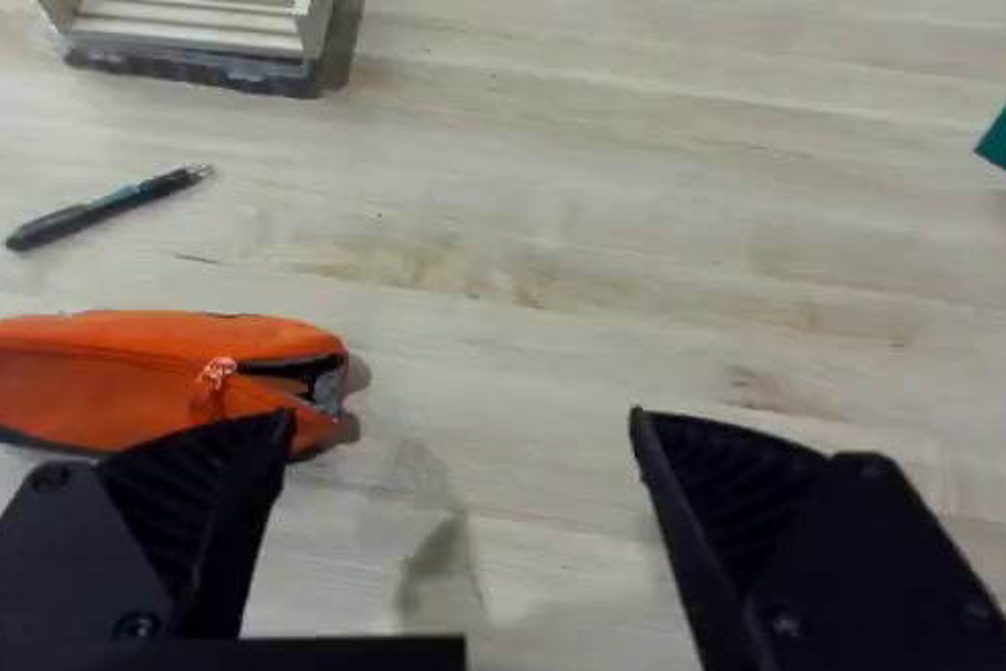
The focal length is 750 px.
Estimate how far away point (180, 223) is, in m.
0.51
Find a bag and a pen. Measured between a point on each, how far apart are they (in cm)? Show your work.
Bag: pixel (129, 368), depth ~ 38.4 cm
Pen: pixel (111, 204), depth ~ 50.7 cm
Offset across the image ~ 12.7 cm
Depth offset = 50.7 - 38.4 = 12.3 cm
Distance = sqrt(offset across the image**2 + depth offset**2) = sqrt(12.7**2 + 12.3**2) = 17.7 cm
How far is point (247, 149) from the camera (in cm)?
52.6
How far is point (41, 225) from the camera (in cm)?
49.9
